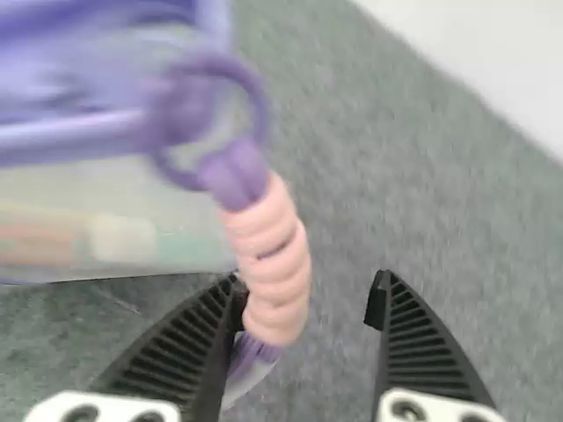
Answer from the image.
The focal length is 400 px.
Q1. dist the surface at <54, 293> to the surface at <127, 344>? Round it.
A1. 5 centimetres

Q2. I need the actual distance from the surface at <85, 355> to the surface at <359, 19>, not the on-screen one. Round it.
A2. 39 centimetres

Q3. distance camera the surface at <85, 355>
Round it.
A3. 24 centimetres

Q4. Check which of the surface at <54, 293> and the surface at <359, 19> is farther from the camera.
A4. the surface at <359, 19>

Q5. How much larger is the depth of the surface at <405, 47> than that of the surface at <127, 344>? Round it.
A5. 18 centimetres

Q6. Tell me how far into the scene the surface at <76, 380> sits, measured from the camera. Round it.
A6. 23 centimetres

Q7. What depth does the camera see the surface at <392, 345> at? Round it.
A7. 10 centimetres

